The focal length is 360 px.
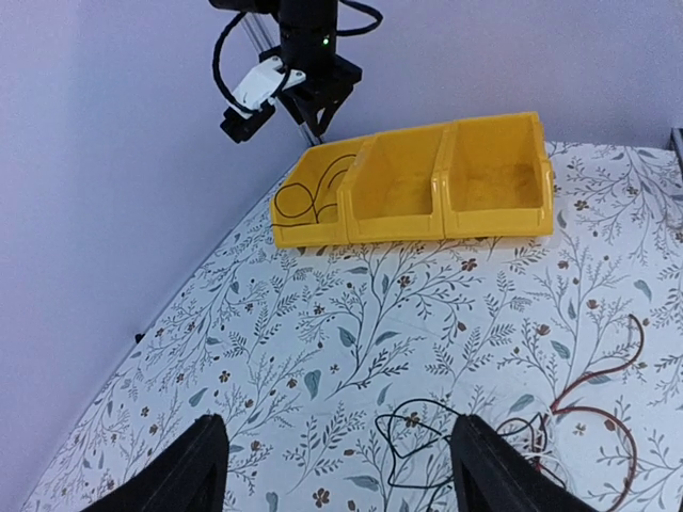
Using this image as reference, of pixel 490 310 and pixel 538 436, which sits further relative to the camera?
pixel 490 310

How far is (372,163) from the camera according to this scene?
489mm

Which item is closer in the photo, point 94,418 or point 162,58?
point 94,418

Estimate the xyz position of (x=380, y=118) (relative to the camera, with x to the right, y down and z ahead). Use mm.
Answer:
(85, -267, 699)

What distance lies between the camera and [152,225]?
1.882 ft

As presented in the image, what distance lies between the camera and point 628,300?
0.265m

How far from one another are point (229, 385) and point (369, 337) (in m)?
0.176

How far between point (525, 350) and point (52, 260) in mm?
631

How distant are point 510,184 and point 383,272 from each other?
20.8cm

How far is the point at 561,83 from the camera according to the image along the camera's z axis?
0.445 meters

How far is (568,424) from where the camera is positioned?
224mm

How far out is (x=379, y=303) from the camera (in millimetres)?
397

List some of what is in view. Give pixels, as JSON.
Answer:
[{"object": "red cable", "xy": [591, 374]}]

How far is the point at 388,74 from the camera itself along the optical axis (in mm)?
610

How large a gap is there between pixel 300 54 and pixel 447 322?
0.979 feet

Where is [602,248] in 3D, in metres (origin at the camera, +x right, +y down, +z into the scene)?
(0.278, -0.003, 0.315)

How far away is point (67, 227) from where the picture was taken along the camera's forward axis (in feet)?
1.505
